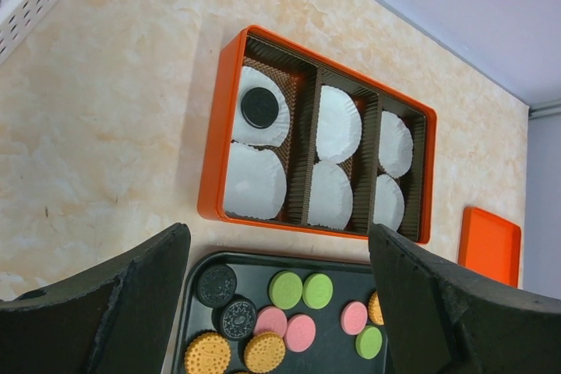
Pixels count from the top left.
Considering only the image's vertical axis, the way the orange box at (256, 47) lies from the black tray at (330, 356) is up.
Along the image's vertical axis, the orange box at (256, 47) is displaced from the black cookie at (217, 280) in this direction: up.
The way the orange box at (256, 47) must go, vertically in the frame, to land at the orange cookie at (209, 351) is down.
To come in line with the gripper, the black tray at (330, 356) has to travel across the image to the left.
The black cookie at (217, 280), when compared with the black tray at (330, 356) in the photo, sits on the left.
